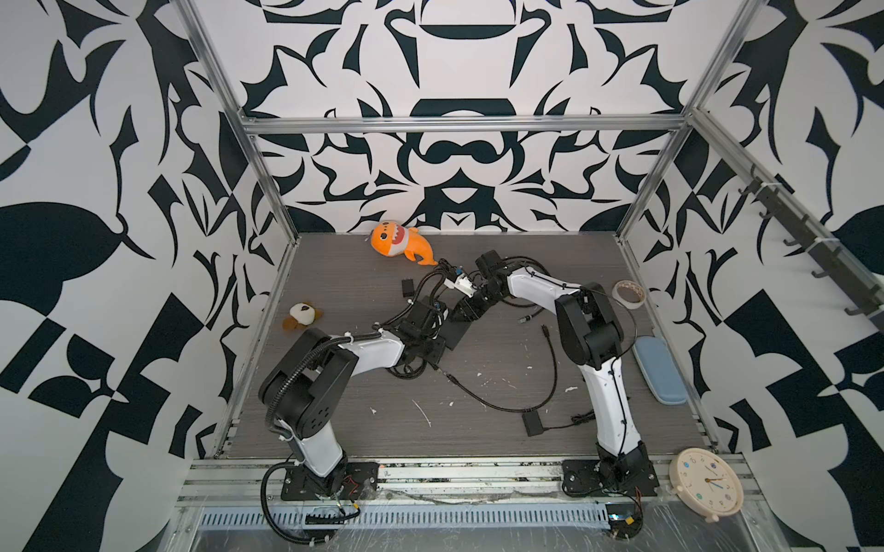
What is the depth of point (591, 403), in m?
0.678
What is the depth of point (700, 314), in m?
0.918
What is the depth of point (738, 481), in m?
0.723
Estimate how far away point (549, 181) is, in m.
1.139
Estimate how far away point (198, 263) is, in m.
0.822
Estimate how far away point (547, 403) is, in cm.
86.5
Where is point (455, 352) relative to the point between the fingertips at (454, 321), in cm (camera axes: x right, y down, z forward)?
0.1, 7.9, -4.3
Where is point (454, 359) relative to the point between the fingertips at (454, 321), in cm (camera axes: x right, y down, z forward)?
-0.2, 9.5, -6.5
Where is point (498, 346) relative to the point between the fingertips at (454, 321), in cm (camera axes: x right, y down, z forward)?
12.3, 6.5, -3.6
